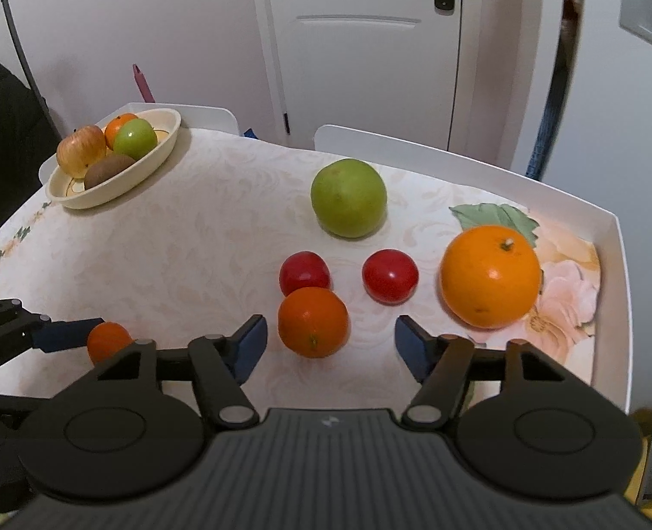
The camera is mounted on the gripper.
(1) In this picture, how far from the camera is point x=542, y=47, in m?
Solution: About 0.169 m.
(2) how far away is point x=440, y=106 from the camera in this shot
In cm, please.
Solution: About 98.0 cm.
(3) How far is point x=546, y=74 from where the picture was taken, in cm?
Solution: About 18.4 cm.
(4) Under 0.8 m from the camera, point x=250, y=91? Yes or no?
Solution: No.
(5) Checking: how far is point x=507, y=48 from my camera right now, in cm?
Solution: About 69.2 cm.
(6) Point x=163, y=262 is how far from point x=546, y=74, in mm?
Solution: About 349 mm.
